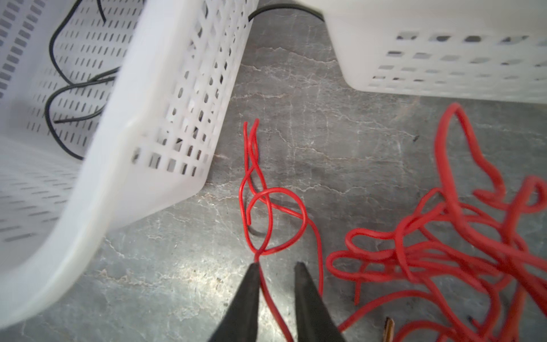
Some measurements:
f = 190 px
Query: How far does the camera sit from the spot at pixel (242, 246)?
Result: approx. 145 mm
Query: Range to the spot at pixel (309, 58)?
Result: approx. 161 mm
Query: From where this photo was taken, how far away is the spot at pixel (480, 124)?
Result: approx. 126 mm
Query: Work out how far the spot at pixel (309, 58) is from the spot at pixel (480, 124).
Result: approx. 126 mm
